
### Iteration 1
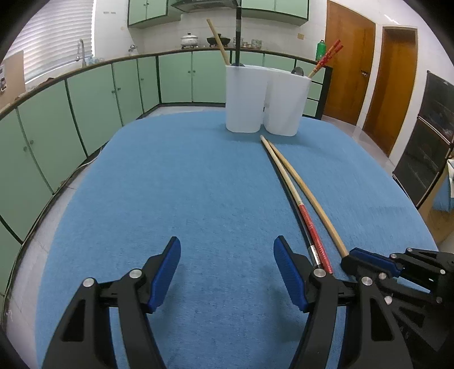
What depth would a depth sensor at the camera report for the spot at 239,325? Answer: 9.7 cm.
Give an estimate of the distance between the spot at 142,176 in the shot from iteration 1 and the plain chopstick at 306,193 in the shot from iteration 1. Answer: 20.5 cm.
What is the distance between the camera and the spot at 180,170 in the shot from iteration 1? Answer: 21.5 cm.

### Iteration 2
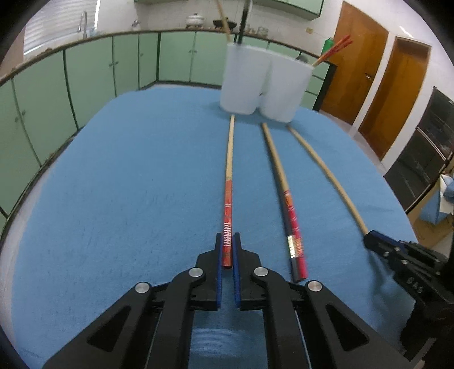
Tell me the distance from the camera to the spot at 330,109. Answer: 215.7 cm.
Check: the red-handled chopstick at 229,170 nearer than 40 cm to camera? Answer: Yep.
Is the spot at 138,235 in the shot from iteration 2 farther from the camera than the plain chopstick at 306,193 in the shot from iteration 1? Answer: Nope.
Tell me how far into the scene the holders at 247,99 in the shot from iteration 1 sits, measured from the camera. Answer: 25.5 cm.
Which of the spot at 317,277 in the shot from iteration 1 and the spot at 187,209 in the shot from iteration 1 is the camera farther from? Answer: The spot at 187,209 in the shot from iteration 1.
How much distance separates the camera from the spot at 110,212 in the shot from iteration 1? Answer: 16.0 cm.
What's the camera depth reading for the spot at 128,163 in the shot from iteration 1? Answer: 22.6 cm.
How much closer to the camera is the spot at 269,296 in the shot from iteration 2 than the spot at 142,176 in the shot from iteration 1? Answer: 14.4 cm.
